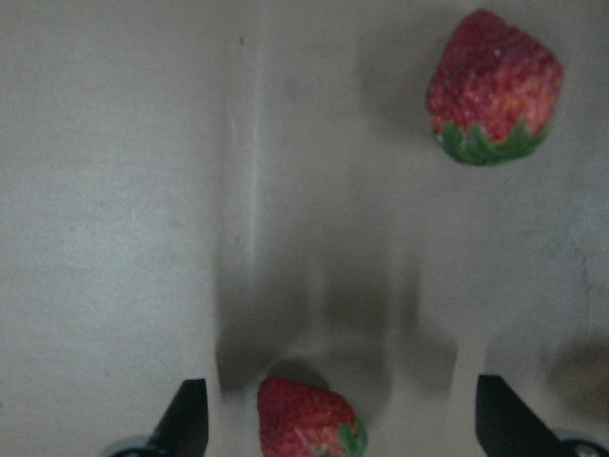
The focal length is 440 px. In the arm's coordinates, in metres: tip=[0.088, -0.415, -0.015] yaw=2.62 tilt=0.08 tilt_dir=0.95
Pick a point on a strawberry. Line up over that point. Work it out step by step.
Strawberry: at (493, 90)
Spot straight below the gripper: (339, 389)
Gap right in the picture ≈ 0.033 m
Gap up in the picture ≈ 0.099 m
Picture right, in the arm's axes = (cos(yaw), sin(yaw)) = (cos(2.62), sin(2.62)) = (-0.867, 0.498)
Picture up, in the arm's axes = (-sin(yaw), cos(yaw)) = (-0.498, -0.867)
Move = gap right · picture right + gap up · picture up = 0.033 · (-0.867, 0.498) + 0.099 · (-0.498, -0.867) = (-0.078, -0.069) m
Target = tip + move = (0.088, -0.415) + (-0.078, -0.069) = (0.010, -0.484) m
Length of the move = √((-0.078)² + (-0.069)²) = 0.104 m
Lined up already (within 0.02 m)? 0.104 ≥ 0.02, so no
